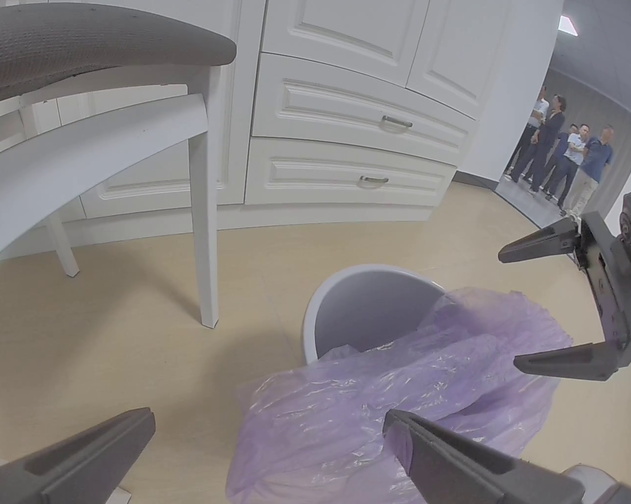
### How far into the scene is the spot at pixel column 438, row 436, counting from the camera, in mm?
67 mm.

### how far away is the spot at pixel column 159, row 375 from the camera in this shot
Measure in mm.
336 mm.

### Is it the case that the spot at pixel column 287, row 277 lies farther from the camera than the spot at pixel column 71, row 163? Return a boolean.
True

### how far between the spot at pixel column 438, row 436 and the spot at pixel column 287, row 277
Measure in mm.
550 mm.

